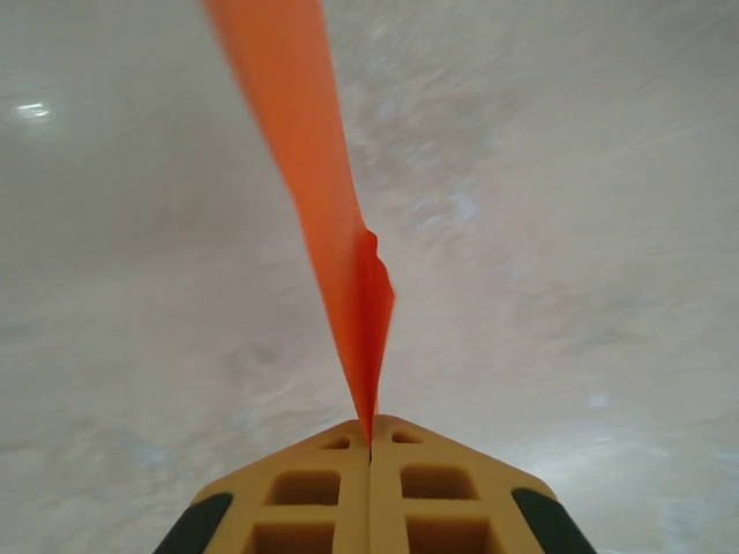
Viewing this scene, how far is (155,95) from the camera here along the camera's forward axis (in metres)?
0.260

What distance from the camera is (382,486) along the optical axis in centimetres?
6.5

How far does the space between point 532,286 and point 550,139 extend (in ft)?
0.288

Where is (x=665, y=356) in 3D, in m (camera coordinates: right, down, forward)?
(0.173, 0.047, 0.256)

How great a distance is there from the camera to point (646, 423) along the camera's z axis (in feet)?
0.833

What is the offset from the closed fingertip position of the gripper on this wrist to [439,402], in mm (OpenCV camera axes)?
(41, 38, 159)

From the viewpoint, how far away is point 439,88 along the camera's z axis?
263 mm

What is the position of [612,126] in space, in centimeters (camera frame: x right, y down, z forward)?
(14.7, -8.7, 26.4)

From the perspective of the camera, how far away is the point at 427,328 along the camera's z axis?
0.255 m

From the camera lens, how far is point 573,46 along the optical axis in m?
0.266

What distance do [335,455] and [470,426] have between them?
19.6 centimetres

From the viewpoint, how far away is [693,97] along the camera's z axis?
0.266 m

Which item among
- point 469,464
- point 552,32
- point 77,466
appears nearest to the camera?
point 469,464

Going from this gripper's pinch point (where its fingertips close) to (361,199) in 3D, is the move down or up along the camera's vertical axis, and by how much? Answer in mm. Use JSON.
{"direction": "up", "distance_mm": 77}

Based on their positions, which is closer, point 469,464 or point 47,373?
point 469,464

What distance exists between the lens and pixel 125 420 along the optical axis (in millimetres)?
249

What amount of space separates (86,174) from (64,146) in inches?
0.85

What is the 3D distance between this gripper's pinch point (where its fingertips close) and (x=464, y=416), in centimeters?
17.4

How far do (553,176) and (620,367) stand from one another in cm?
11.7

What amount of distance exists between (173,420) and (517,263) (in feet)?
0.699

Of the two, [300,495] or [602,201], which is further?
[602,201]

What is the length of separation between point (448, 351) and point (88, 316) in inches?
8.04

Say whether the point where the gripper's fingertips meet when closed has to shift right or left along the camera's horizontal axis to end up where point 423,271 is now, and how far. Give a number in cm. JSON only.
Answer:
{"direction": "right", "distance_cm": 3.2}

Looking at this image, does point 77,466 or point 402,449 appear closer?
point 402,449

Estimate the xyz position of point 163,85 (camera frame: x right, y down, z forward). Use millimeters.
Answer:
(-118, -110, 261)

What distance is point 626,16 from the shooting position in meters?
0.268

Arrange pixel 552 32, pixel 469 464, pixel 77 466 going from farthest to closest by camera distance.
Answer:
pixel 552 32, pixel 77 466, pixel 469 464
